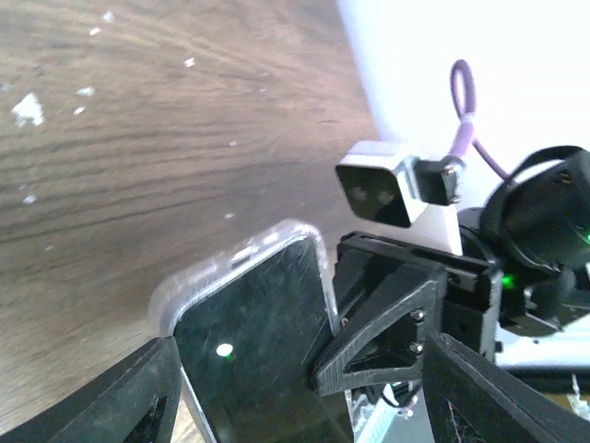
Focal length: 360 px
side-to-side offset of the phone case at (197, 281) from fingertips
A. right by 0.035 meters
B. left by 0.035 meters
B. left by 0.035 meters
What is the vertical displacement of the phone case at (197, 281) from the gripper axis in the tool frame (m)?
up by 0.003 meters
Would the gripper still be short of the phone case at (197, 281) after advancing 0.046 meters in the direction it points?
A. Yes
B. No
B. No
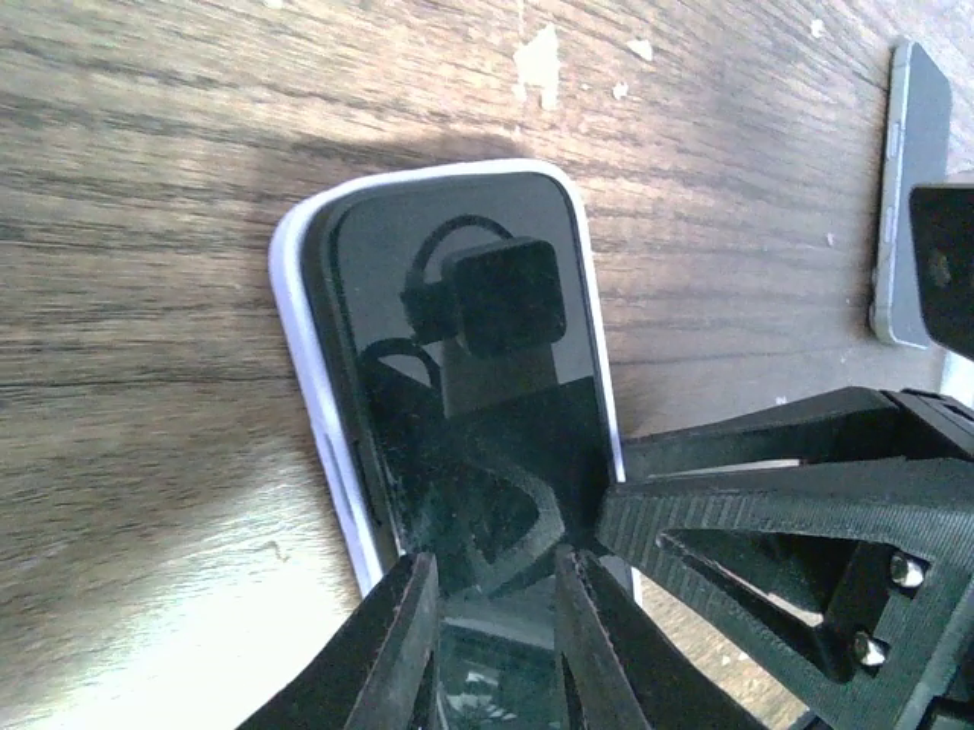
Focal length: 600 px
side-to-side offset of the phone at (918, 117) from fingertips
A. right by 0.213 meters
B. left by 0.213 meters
A. right by 0.213 meters
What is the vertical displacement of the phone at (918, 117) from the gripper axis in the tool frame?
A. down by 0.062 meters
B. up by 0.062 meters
B. up by 0.062 meters
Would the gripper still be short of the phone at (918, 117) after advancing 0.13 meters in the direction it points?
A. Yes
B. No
A. Yes
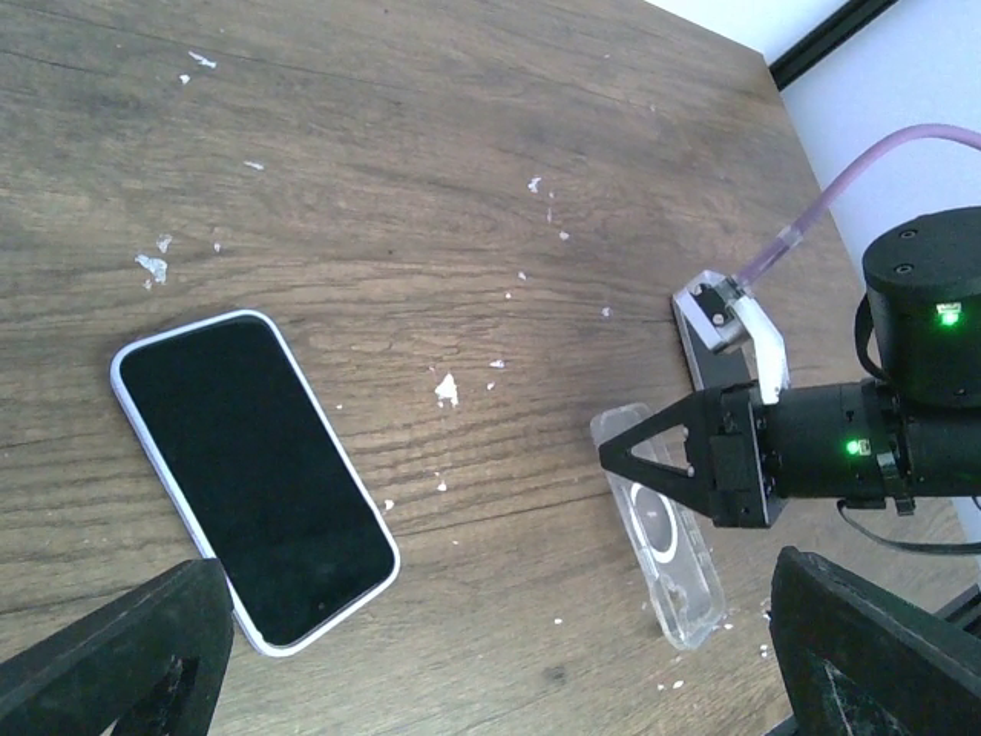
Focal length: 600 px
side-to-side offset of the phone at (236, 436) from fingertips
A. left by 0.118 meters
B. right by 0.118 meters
A. left by 0.118 meters
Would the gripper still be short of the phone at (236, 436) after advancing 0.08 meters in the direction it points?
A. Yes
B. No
A. Yes
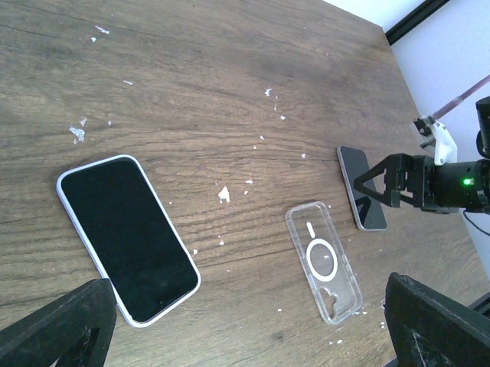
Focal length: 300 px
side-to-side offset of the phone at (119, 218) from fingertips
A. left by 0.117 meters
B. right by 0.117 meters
A. left by 0.117 meters
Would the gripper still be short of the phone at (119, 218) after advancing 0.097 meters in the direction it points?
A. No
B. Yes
B. Yes
